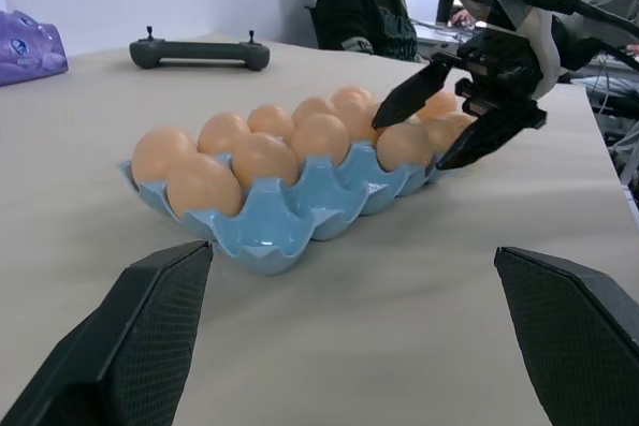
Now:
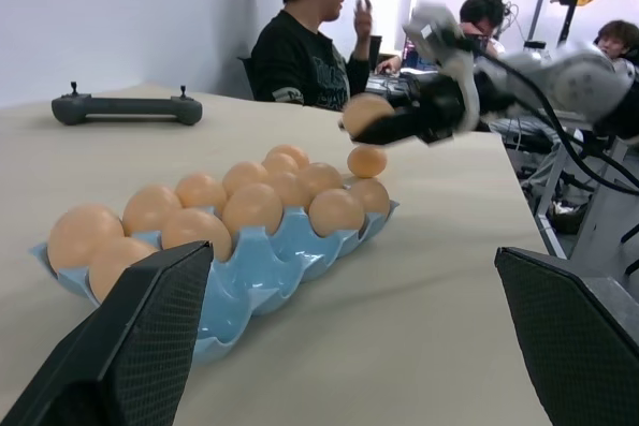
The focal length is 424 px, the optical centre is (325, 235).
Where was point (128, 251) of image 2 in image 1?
[202, 167]
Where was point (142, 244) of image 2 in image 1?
[215, 161]
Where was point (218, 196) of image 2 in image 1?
[286, 128]
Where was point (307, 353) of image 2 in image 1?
[368, 278]
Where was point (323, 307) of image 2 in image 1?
[385, 239]
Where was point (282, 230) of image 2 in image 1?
[348, 161]
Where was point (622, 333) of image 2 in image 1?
on the gripper
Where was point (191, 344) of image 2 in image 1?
on the gripper
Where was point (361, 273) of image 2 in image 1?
[425, 211]
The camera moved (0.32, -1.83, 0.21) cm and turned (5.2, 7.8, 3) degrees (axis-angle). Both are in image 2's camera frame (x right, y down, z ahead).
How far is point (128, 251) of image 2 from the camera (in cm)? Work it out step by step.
In image 1: (202, 167)
Lens distortion: small
Without the rotation = (202, 167) rotated by (-5.2, -7.8, -3) degrees = (135, 212)
Disparity in y = 212 - 251 = -39 px
Pixels from centre = 212 - 235 = -23 px
Depth = (focal length × move down - pixels from centre × move ahead) / disparity = (424 × (-1.83) - (-23) × 0.21) / (-39) = (-775.92 - (-4.83)) / (-39) = -771.09 / (-39) = 19.8 cm
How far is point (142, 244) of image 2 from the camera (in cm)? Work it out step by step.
In image 1: (215, 161)
Lens distortion: small
Without the rotation = (215, 161) rotated by (-5.2, -7.8, -3) degrees = (149, 205)
Disparity in y = 205 - 244 = -39 px
Pixels from centre = 205 - 235 = -30 px
Depth = (focal length × move down - pixels from centre × move ahead) / disparity = (424 × (-1.83) - (-30) × 0.21) / (-39) = (-775.92 - (-6.3)) / (-39) = -769.62 / (-39) = 19.7 cm
